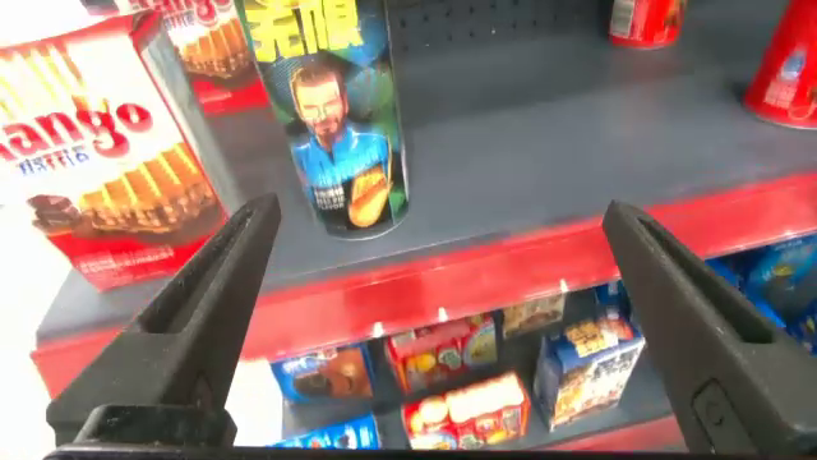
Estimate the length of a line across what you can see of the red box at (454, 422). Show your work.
Actual size ≈ 14.1 cm
Edges: (408, 436), (528, 400)
Size in pixels = √((528 - 408)² + (436 - 400)²) = 125 px
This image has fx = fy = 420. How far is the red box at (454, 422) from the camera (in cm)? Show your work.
Depth = focal length · actual size / size in pixels = 420 · 14.1 / 125 = 47.4 cm
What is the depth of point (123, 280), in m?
0.242
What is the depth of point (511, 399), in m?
0.474
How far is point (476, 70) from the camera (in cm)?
40.8
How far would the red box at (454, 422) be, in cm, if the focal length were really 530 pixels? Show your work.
Depth = focal length · actual size / size in pixels = 530 · 14.1 / 125 = 59.8 cm
